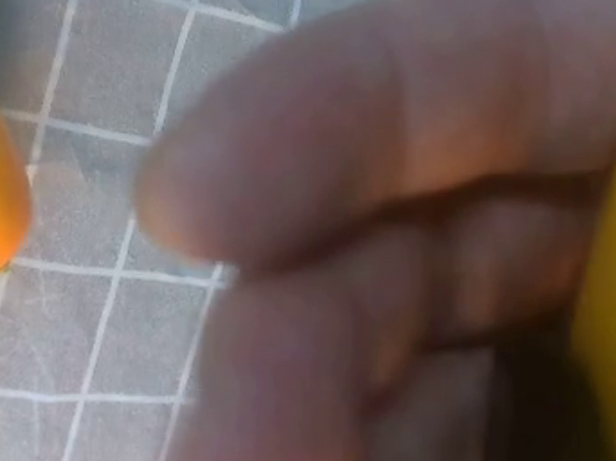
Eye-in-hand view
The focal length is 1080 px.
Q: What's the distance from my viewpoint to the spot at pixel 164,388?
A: 16.8 in
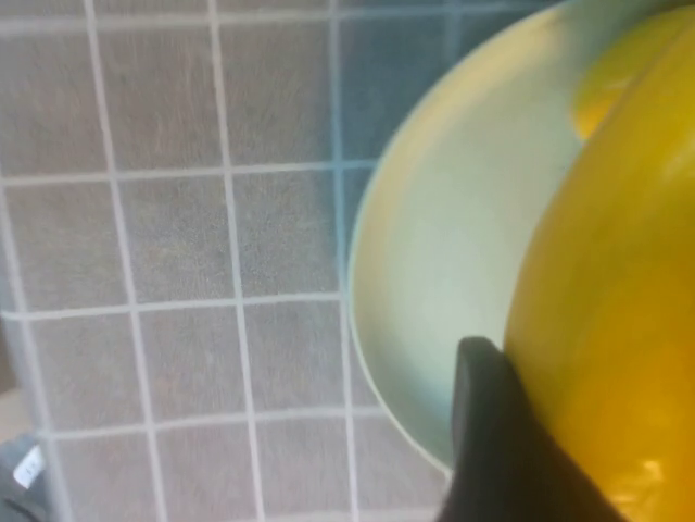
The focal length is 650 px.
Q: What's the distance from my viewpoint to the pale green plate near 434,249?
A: 10.5 in
